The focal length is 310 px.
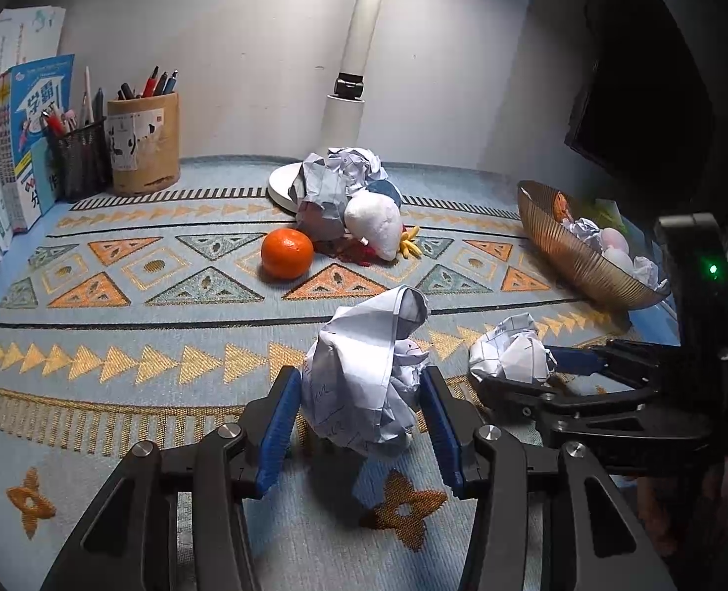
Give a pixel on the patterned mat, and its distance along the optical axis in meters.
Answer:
(162, 360), 0.145 meters

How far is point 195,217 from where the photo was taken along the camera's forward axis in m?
0.26

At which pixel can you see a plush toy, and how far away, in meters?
(375, 224), 0.238 meters

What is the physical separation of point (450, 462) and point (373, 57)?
1.472 feet

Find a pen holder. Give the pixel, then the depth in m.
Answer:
(143, 148), 0.244 m

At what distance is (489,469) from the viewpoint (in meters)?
0.07

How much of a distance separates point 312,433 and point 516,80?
573 millimetres

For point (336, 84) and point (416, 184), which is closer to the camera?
point (336, 84)

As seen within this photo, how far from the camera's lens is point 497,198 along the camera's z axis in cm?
49.4

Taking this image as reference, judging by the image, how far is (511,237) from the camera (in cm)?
38.1

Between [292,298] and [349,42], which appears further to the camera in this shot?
[349,42]

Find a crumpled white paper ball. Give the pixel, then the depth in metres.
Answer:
(365, 375), 0.091 metres

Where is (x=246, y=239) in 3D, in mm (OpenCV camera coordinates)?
(-103, -49, 250)

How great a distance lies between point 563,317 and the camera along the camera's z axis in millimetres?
265

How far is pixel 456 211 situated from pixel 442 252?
0.432ft

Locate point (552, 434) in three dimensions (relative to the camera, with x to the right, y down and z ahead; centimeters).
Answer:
(7.6, 5.6, 9.6)

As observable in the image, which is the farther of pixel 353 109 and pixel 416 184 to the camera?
pixel 416 184

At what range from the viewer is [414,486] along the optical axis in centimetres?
12.6

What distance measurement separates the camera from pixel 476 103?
399 millimetres

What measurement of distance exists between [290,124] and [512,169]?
41.1 cm

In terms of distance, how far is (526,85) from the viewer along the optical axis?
0.38 m
